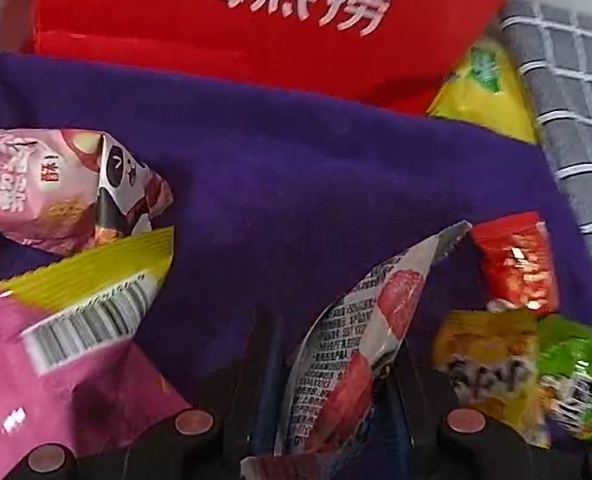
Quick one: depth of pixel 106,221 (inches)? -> 5.9
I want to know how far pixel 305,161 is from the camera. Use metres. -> 0.253
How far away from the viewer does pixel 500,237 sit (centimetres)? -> 24.1
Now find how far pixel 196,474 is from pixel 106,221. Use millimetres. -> 101
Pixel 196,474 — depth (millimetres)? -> 71
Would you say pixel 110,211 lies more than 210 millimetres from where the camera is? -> No.
